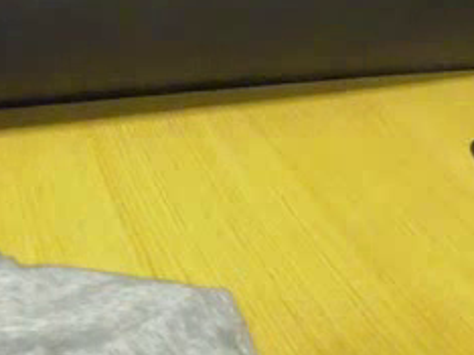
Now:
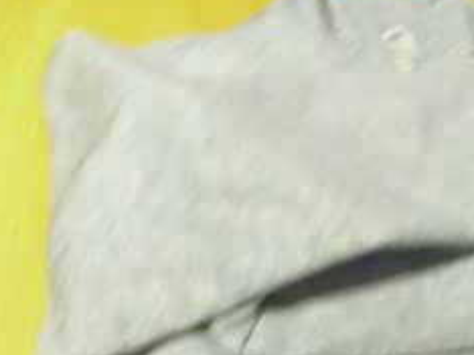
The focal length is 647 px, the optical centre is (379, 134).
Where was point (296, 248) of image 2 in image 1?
out of view
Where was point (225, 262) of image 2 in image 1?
out of view
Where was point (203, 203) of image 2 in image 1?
out of view
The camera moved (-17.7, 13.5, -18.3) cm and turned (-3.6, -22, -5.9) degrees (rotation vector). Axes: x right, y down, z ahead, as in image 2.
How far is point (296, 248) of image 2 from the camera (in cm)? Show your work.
Match in image 1: out of view, so can't triangulate
Estimated depth ≈ 26.9 cm
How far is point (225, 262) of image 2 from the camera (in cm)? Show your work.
Match in image 1: out of view, so can't triangulate
Estimated depth ≈ 26.7 cm
